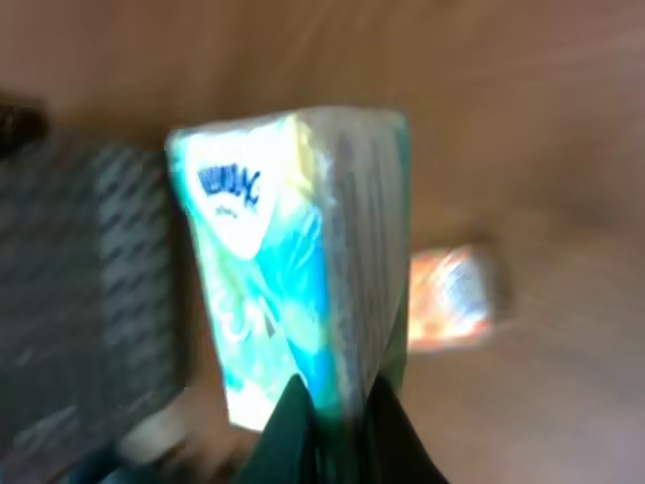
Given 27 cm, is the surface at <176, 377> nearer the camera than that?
No
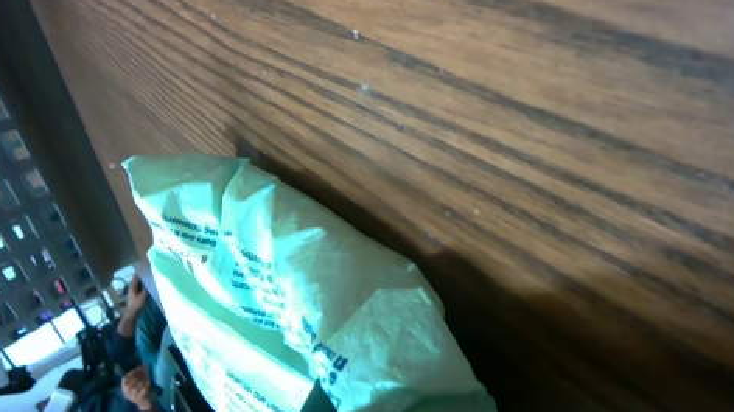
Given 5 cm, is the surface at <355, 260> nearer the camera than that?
No
